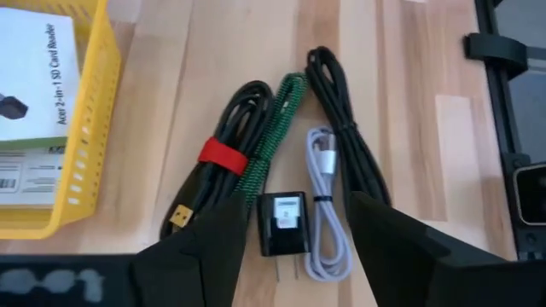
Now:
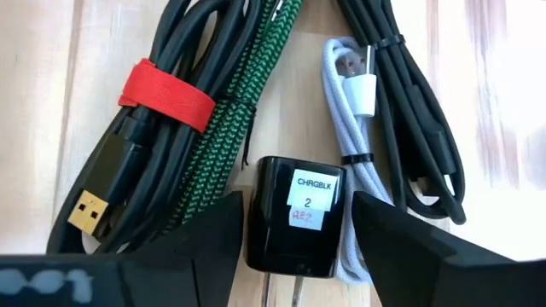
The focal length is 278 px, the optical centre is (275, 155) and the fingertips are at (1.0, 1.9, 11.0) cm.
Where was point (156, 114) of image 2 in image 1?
[217, 166]
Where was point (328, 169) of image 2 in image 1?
[294, 193]
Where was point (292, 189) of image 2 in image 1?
[276, 208]
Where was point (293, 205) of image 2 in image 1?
[278, 217]
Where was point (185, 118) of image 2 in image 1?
[231, 167]
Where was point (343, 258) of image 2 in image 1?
[311, 261]
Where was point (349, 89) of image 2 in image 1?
[319, 157]
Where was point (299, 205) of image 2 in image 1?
[281, 216]
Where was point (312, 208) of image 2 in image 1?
[289, 217]
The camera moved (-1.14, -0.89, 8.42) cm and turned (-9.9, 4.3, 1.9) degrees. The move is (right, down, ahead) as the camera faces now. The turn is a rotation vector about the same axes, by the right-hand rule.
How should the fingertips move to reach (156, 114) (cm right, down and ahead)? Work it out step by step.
In image 1: (217, 166)
Lens distortion: small
Without the rotation = (217, 166) rotated by (9.9, -4.3, -1.9) degrees = (194, 120)
Disparity in x = 194 − 156 = 38 px
Pixels from centre = 194 − 275 = -81 px
Depth = (focal length × move right − pixels from centre × move ahead) ÷ disparity = (278 × (-1.14) − (-81) × 8.42) ÷ 38 = (-316.92 − (-682.02)) ÷ 38 = 365.1 ÷ 38 = 9.6 cm
Right of the camera = (x − centre x) × depth ÷ focal length = (156 − 275) × 9.6 ÷ 278 = -4.1 cm
Down from the camera = (y − centre y) × depth ÷ focal length = (114 − 155) × 9.6 ÷ 278 = -1.4 cm
Offset = (right, down, depth) − fingertips = (-4.1, -1.4, 9.6) − (1.0, 1.9, 11.0) = (-5.1, -3.3, -1.4) cm
Between the fingers? no
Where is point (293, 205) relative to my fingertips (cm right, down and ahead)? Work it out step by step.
In image 1: (278, 217)
Lens distortion: small
Without the rotation = (278, 217) rotated by (9.9, -4.3, -1.9) degrees = (258, 168)
Disparity in y = 168 − 205 = -37 px
Pixels from centre = 168 − 155 = 13 px
Depth = (focal length × move down − pixels from centre × move ahead) ÷ disparity = (278 × (-0.89) − 13 × 8.42) ÷ (-37) = (-247.42 − 109.46) ÷ (-37) = -356.88 ÷ (-37) = 9.6 cm
Right of the camera = (x − centre x) × depth ÷ focal length = (293 − 275) × 9.6 ÷ 278 = 0.6 cm
Down from the camera = (y − centre y) × depth ÷ focal length = (205 − 155) × 9.6 ÷ 278 = 1.7 cm
Offset = (right, down, depth) − fingertips = (0.6, 1.7, 9.6) − (1.0, 1.9, 11.0) = (-0.4, -0.2, -1.4) cm
Between the fingers? yes
